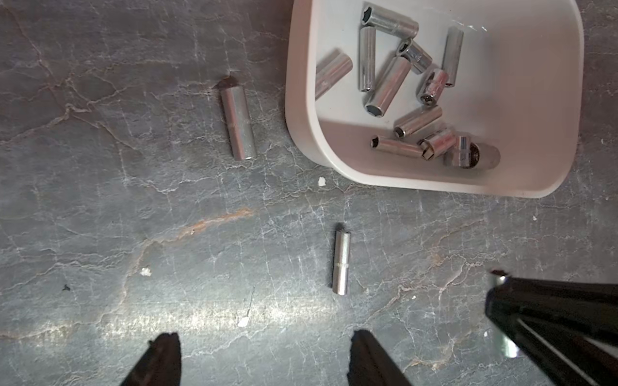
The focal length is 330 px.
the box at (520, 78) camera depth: 32.7 cm
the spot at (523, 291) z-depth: 20.1 cm
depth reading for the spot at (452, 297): 34.0 cm
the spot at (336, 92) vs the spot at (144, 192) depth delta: 5.6 cm
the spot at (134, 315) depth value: 21.0 cm
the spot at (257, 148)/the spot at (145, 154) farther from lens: the spot at (257, 148)
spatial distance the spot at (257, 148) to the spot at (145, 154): 7.8 cm
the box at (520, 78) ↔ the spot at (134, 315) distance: 37.6 cm
